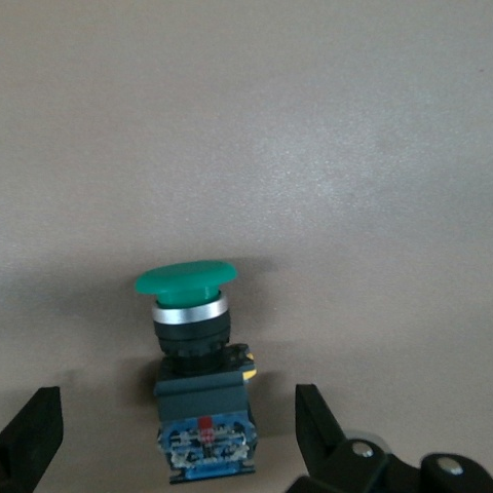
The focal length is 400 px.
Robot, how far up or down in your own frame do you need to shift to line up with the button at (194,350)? up 2.7 centimeters
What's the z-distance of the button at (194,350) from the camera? roughly 13.9 centimeters
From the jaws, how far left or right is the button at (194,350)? right 0.7 centimeters
